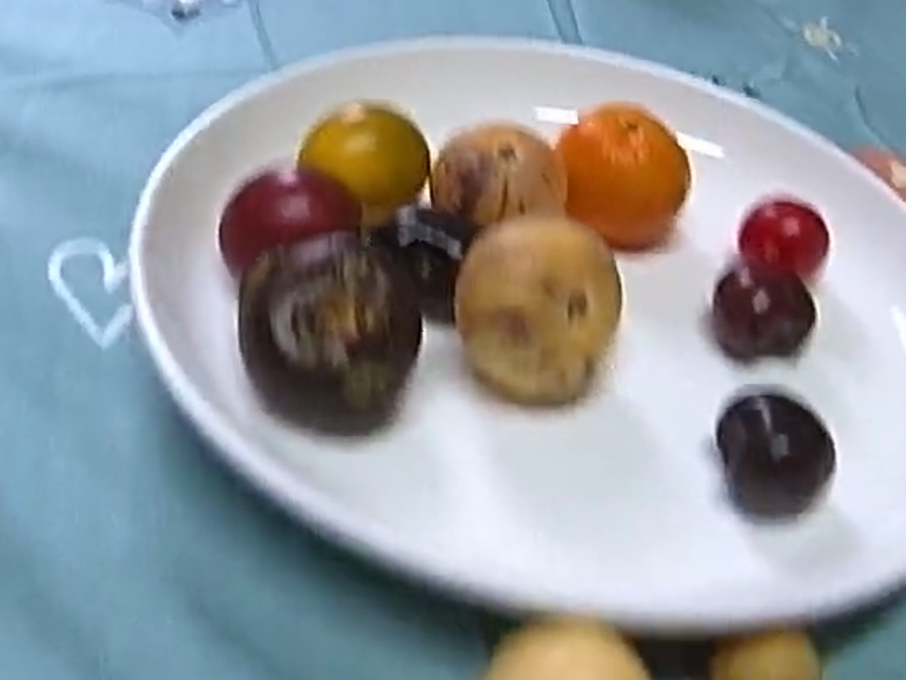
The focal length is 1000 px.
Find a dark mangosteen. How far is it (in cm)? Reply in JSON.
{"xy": [332, 335], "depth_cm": 23.2}
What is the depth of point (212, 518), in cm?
23.4
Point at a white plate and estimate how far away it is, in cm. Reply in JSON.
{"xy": [605, 555], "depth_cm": 23.6}
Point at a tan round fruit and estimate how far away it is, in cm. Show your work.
Location: (540, 306)
Opposite edges: (538, 215), (538, 407)
Apparent size = 407 - 215 = 192 px
True size ~ 4.9 cm
Distance = focal length * true size / apparent size = 1000 * 4.9 / 192 = 25.5 cm
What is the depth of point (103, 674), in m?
0.202
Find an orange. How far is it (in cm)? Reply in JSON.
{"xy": [625, 173], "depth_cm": 29.8}
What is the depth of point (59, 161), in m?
0.327
